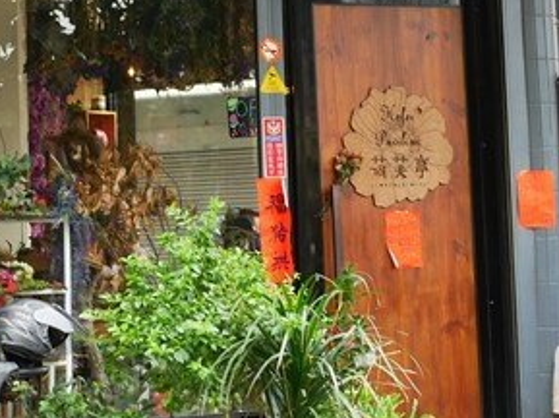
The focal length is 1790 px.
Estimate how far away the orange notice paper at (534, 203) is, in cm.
926.5
